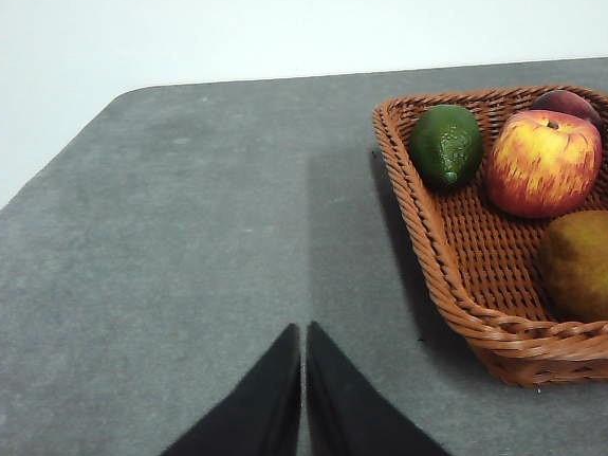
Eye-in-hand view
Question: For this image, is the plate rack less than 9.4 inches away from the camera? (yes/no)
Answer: no plate rack visible

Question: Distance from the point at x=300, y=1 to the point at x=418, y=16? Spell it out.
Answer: six inches

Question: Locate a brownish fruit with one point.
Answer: x=591, y=265

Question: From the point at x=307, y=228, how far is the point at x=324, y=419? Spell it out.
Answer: eleven inches

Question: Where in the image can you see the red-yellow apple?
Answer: x=541, y=162

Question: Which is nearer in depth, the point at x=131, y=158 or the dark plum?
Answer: the dark plum

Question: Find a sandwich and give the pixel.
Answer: not in this picture

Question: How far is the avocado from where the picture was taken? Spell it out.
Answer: fourteen inches

